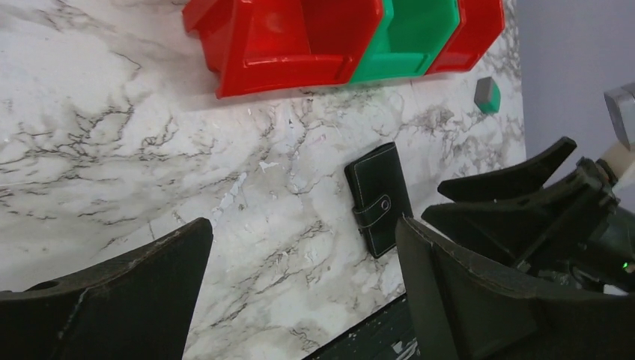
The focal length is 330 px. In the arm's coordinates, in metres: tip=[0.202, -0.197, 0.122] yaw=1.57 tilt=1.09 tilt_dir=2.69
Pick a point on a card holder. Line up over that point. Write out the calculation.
Card holder: at (374, 172)
Going straight down, the gripper lands at: (209, 216)
Offset right in the picture: about 0.155 m
Offset up in the picture: about 0.039 m
Picture right, in the arm's axes = (cos(yaw), sin(yaw)) = (cos(1.57), sin(1.57)) = (0.001, 1.000)
Picture up, in the arm's axes = (-sin(yaw), cos(yaw)) = (-1.000, 0.001)
Move = offset right * picture right + offset up * picture up = 0.155 * (0.001, 1.000) + 0.039 * (-1.000, 0.001) = (-0.039, 0.155) m
New position = tip + move = (0.202, -0.197) + (-0.039, 0.155) = (0.163, -0.042) m
Length of the move = sqrt((-0.039)^2 + 0.155^2) = 0.160 m
Lined up before the move (within 0.02 m)? 0.160 >= 0.02, so no
